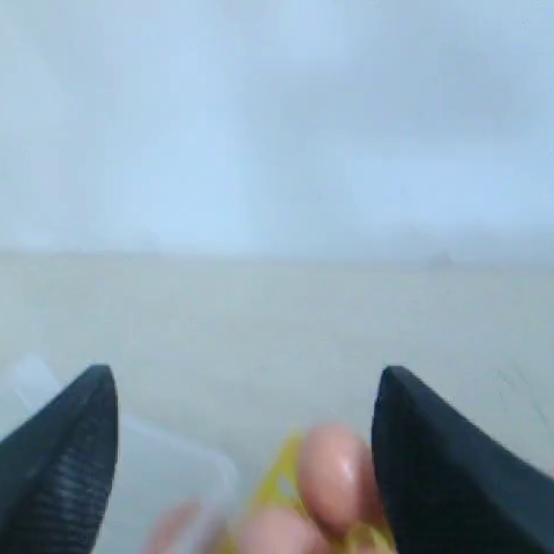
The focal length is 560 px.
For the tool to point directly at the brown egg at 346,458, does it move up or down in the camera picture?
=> Down
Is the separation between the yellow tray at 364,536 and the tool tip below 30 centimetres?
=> Yes
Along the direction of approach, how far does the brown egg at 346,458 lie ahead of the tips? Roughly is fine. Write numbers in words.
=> Nine centimetres
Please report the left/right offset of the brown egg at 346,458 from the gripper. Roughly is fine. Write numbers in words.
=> Right: four centimetres
